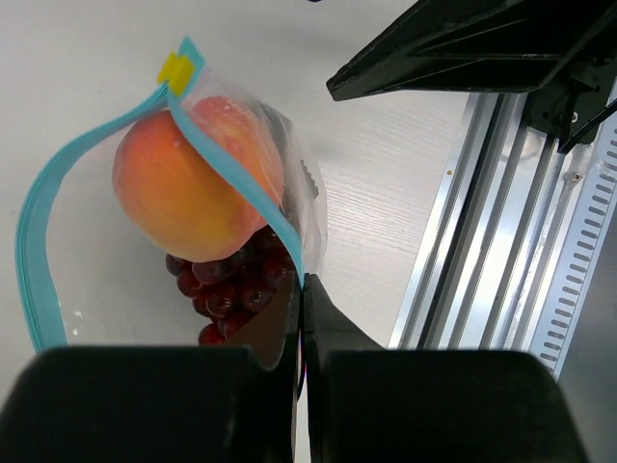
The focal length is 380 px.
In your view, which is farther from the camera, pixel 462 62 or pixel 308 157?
pixel 308 157

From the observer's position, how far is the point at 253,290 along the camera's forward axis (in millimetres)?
208

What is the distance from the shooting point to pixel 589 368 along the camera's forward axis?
358mm

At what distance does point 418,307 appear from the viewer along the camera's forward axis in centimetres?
33.7

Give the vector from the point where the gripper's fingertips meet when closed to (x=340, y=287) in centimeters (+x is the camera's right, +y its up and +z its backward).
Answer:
(2.8, -2.6, -17.1)

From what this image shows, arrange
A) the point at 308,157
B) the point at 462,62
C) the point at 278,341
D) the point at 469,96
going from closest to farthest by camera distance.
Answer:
the point at 278,341 < the point at 462,62 < the point at 308,157 < the point at 469,96

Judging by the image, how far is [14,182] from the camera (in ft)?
0.917

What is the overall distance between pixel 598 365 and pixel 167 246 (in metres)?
0.411

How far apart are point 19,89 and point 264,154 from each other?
9.10 inches

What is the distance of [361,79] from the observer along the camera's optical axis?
14.0cm

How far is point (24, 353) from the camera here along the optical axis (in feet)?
0.936

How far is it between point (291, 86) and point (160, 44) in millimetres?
106

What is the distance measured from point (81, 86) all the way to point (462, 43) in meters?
0.279

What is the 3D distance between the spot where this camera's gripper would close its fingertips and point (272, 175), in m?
0.057

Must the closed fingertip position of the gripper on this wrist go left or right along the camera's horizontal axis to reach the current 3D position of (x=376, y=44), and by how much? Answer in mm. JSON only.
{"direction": "right", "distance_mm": 25}

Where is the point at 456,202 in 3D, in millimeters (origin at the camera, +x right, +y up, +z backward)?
(134, 30, -342)

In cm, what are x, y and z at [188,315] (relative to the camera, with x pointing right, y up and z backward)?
(-9.8, -6.5, -30.2)

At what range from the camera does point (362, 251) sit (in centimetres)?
32.1

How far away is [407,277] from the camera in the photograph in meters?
0.329

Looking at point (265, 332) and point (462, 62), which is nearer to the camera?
point (265, 332)

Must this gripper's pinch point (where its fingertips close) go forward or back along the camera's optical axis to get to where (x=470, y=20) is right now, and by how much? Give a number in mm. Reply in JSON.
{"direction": "back", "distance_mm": 43}

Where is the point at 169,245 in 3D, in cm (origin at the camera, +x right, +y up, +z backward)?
(-6.2, -0.5, -16.5)

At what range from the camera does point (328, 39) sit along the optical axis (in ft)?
1.012

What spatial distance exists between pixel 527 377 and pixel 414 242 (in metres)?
0.305

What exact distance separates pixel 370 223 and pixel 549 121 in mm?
187

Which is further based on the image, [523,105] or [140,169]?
[523,105]

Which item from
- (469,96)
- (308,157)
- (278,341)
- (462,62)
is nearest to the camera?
(278,341)
